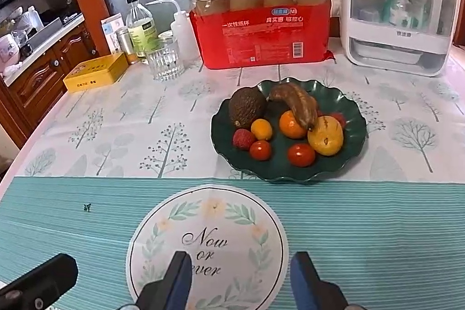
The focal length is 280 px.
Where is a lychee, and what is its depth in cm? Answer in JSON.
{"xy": [242, 139], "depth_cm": 40.2}
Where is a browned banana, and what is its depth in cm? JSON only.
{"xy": [297, 102], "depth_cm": 36.6}
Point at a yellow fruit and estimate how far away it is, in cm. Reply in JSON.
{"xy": [325, 135], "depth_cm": 36.1}
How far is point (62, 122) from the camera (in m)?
0.583
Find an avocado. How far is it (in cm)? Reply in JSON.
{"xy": [247, 107], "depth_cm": 41.4}
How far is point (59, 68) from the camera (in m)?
1.395
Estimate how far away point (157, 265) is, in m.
0.326
